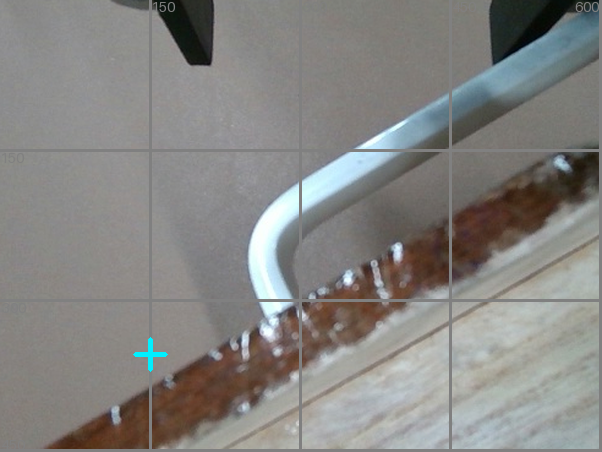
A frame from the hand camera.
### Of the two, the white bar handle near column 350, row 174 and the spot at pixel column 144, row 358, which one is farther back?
the spot at pixel column 144, row 358

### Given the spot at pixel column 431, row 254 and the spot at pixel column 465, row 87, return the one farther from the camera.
the spot at pixel column 465, row 87

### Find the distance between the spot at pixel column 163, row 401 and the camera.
around 9 centimeters

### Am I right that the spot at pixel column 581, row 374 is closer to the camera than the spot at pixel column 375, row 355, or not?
no

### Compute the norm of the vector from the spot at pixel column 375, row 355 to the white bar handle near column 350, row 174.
around 5 centimeters

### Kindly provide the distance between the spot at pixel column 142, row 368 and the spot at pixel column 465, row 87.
around 23 centimeters

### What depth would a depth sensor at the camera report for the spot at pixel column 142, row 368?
around 27 centimeters

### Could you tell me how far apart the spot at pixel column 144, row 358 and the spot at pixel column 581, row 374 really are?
around 22 centimeters

